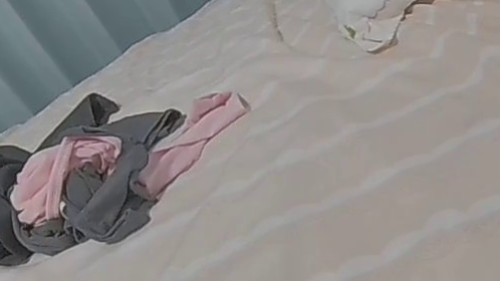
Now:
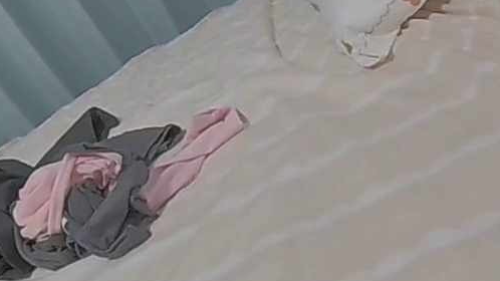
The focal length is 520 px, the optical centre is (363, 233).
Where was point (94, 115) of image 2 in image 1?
[94, 101]
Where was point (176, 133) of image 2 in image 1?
[176, 118]
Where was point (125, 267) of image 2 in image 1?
[123, 251]
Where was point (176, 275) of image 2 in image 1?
[175, 259]
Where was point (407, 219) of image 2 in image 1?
[412, 202]
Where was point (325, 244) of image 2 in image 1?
[328, 227]
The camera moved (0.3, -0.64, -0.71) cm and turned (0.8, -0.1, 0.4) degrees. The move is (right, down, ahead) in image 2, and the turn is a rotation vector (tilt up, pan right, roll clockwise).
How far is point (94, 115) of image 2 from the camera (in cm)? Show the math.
Match in image 1: (94, 101)
Lens distortion: too large to triangulate
Estimated depth ≈ 81.7 cm
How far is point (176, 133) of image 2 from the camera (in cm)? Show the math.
Match in image 1: (176, 118)
Lens distortion: too large to triangulate
Estimated depth ≈ 63.5 cm
